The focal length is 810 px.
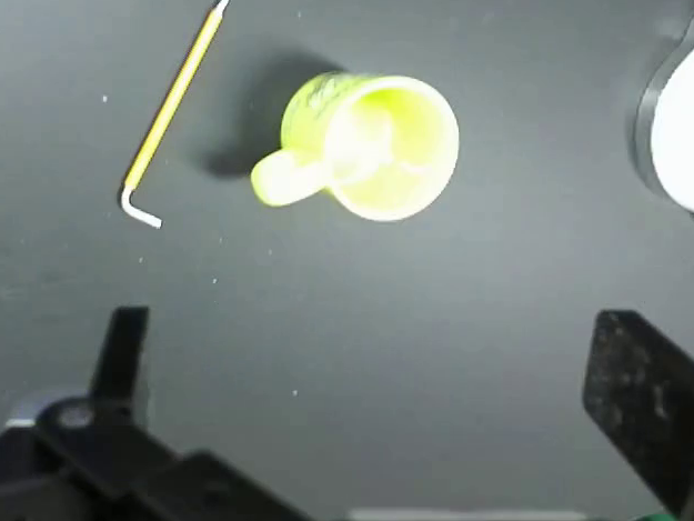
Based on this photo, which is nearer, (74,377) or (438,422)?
(74,377)

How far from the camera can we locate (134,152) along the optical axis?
536mm

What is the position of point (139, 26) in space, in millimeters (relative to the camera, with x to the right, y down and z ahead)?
(-135, -153, 515)

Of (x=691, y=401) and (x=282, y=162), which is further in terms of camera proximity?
(x=282, y=162)

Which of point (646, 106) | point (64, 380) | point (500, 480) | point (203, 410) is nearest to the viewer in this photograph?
point (64, 380)

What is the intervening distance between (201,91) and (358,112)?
0.370ft

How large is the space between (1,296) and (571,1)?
1.513 ft

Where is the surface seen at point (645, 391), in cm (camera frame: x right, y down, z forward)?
(5.0, 2.2, 15.0)

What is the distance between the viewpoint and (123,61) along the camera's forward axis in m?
0.517

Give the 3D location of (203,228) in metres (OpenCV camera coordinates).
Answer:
(-0.102, -0.023, 0.568)

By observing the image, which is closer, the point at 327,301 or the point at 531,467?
the point at 327,301

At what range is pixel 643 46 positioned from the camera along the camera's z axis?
2.159 feet

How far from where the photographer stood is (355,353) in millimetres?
640

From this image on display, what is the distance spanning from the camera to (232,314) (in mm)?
593

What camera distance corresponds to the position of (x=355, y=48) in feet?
1.884

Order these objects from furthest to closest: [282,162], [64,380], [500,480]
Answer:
[500,480]
[64,380]
[282,162]

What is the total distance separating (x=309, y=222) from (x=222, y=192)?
0.070 metres

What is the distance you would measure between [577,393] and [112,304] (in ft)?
1.321

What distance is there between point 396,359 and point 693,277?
0.270 meters

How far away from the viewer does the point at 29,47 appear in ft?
1.618

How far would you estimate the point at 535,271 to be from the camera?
67.9 cm

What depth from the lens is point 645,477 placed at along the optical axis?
151mm

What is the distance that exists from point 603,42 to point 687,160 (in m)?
0.116
